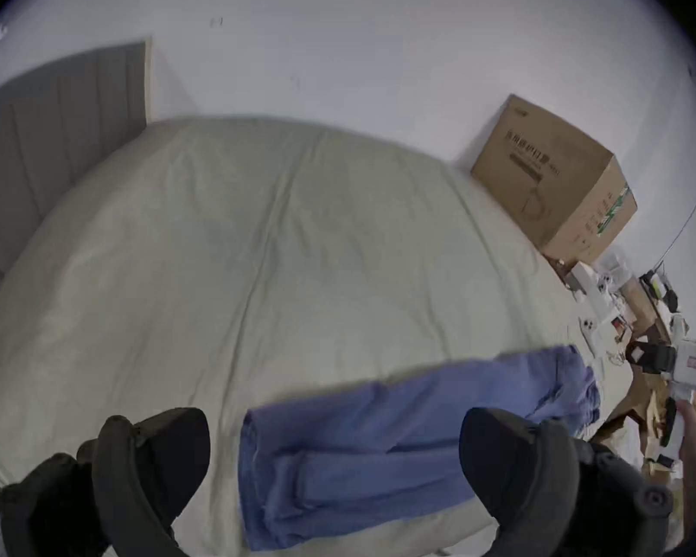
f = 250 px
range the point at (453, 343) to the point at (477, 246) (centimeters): 33
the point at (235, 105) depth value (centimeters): 75
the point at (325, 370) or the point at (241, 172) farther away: point at (241, 172)
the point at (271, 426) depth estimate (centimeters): 19
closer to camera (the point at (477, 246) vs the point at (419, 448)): point at (419, 448)
